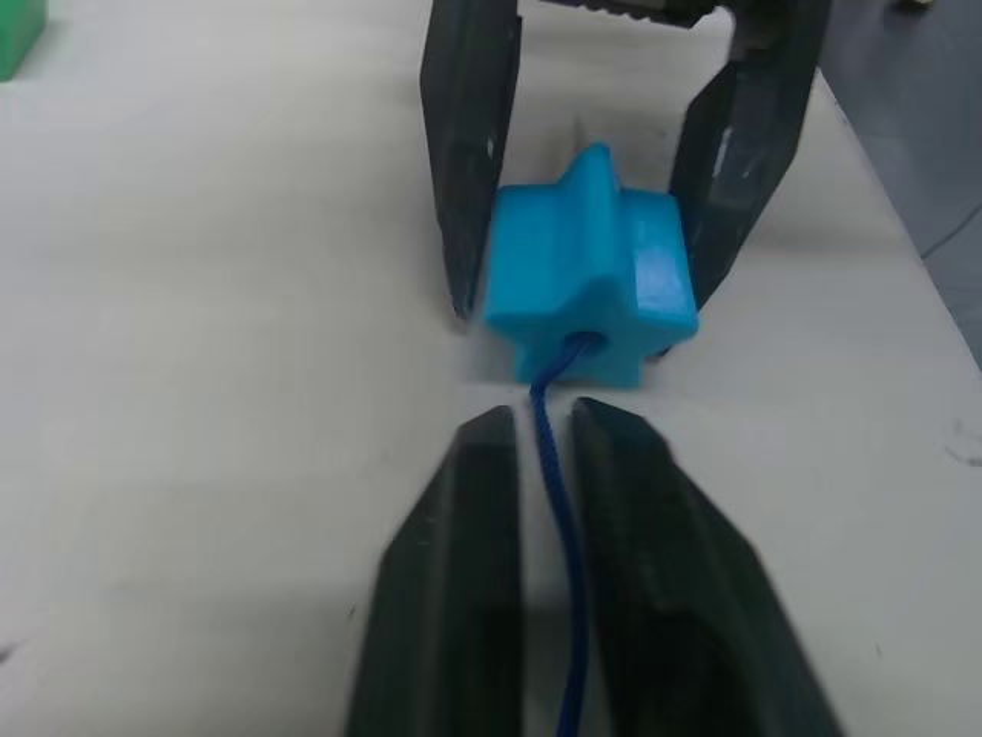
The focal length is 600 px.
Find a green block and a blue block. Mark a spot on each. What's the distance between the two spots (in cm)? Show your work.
Green block: at (25, 29), depth ≈ 16.6 cm
Blue block: at (588, 252), depth ≈ 8.8 cm
Gap in the image plane ≈ 16.2 cm
Depth gap = 16.6 - 8.8 = 7.8 cm
Straight-line distance = √(gap in the image plane² + depth gap²) = √(16.2² + 7.8²) = 18.0 cm
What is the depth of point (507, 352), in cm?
11.3
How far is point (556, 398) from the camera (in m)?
0.108
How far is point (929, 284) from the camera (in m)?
0.129
